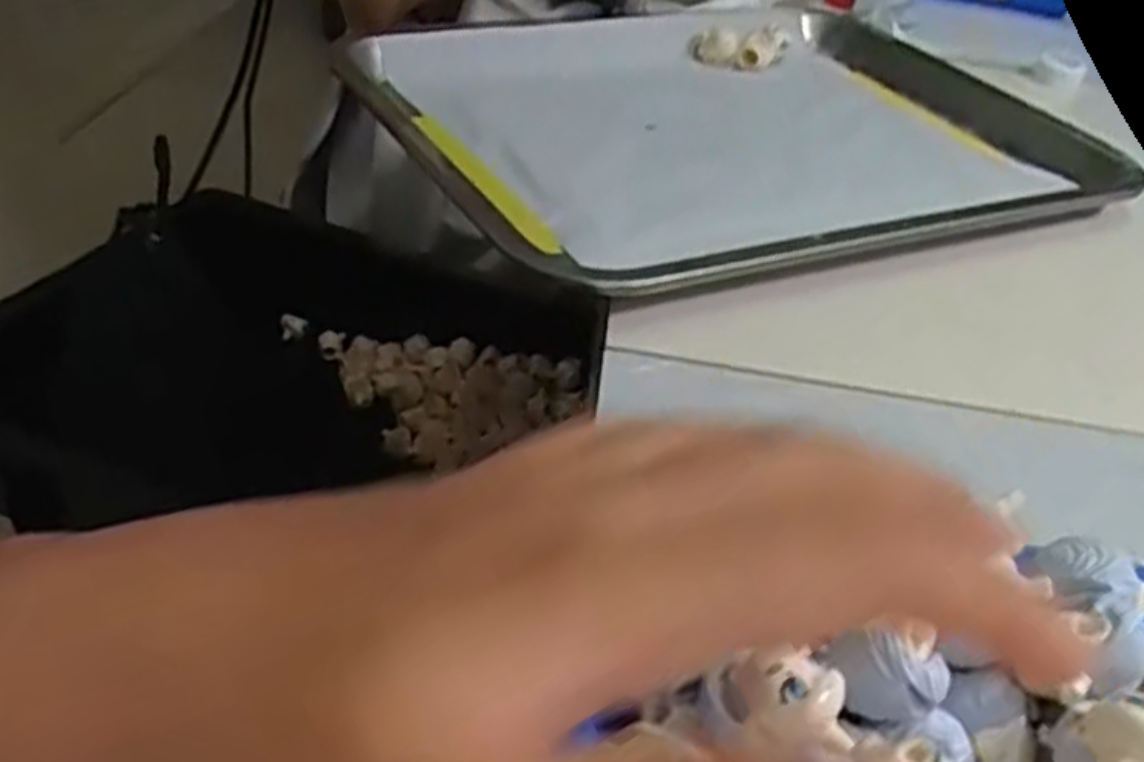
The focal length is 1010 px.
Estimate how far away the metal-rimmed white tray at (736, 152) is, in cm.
51.3
